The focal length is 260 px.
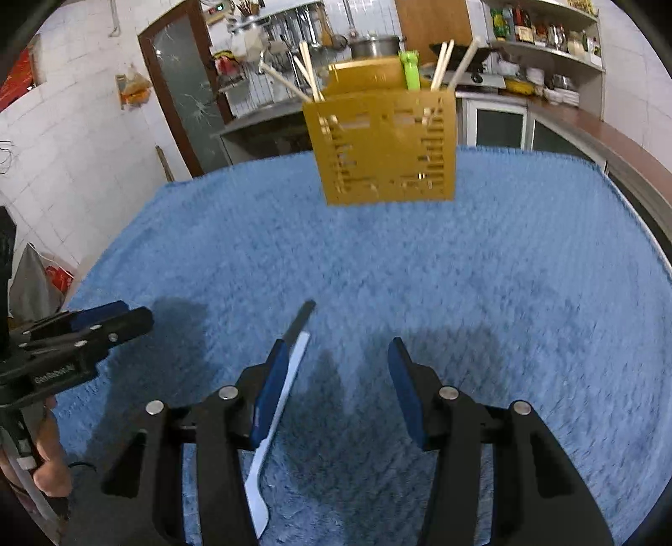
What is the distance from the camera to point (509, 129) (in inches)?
32.65

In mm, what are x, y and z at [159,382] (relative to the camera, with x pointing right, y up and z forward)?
(-149, -90, 167)

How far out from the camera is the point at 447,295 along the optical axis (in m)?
0.177

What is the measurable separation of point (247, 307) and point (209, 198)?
0.911 ft

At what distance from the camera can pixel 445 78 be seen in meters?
0.793

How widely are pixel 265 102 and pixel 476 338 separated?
5.986 feet

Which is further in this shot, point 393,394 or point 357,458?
point 393,394

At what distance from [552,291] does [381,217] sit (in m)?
0.180

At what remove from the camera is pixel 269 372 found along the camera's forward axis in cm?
9.1

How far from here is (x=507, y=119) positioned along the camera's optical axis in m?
0.794

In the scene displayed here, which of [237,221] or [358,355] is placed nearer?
[358,355]

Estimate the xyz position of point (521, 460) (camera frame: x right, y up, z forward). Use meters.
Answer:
(0.049, -0.049, 0.041)

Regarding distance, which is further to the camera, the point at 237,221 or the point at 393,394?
the point at 237,221

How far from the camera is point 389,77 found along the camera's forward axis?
236mm

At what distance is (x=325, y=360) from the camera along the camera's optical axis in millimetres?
163

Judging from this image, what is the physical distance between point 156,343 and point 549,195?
1.559 ft

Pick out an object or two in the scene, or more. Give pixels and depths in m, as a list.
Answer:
- yellow utensil holder [384,147]: 0.240 m

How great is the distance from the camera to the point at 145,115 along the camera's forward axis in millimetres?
1434
